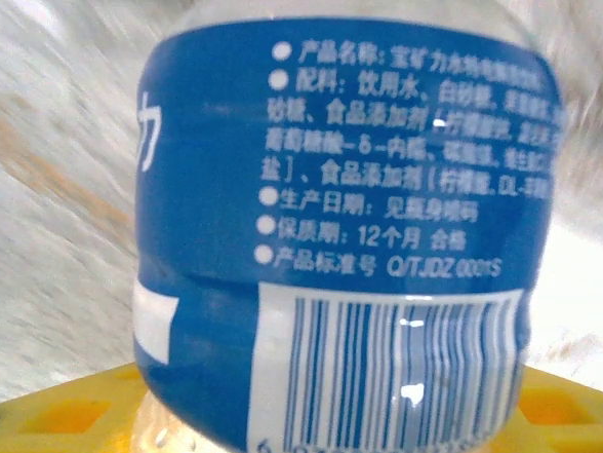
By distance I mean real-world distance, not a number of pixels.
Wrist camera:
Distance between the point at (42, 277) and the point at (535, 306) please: 197 mm
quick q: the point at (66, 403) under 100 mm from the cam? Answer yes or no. Yes
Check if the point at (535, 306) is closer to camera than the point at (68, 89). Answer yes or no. No
